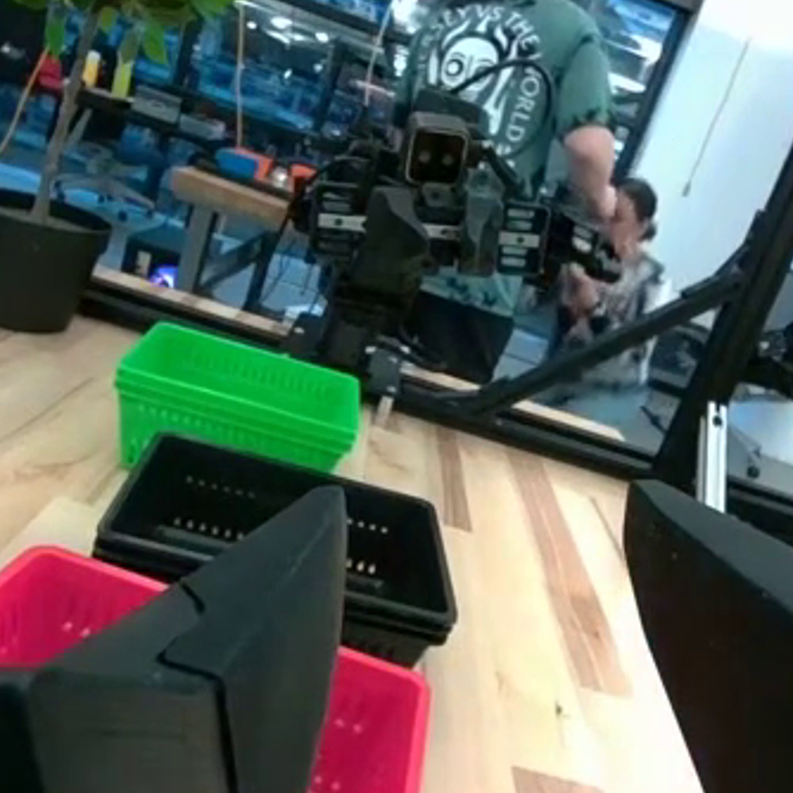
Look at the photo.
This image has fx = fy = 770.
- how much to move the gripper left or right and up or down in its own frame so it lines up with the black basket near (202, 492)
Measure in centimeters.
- left: 12.5 centimeters and down: 14.2 centimeters
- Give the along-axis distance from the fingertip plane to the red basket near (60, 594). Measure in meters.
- 0.091 meters
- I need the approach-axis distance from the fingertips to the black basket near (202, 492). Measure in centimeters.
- 27.7 centimeters
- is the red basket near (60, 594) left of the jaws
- yep
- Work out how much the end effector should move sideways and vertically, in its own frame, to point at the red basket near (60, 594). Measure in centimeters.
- left: 11.3 centimeters and down: 7.8 centimeters
